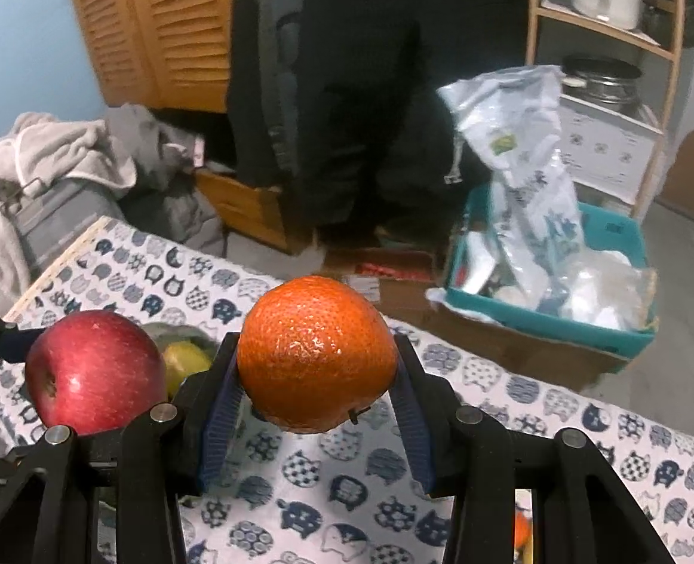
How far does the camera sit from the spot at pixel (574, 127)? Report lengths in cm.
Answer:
52.3cm
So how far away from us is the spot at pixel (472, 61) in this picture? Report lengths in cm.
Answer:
45.0cm
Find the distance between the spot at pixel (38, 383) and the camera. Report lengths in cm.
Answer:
11.0cm
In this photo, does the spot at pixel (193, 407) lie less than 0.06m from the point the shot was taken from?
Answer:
no
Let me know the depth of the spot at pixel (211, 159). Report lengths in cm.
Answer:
101.3cm
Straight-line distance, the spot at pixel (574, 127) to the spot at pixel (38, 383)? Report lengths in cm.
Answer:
74.7cm
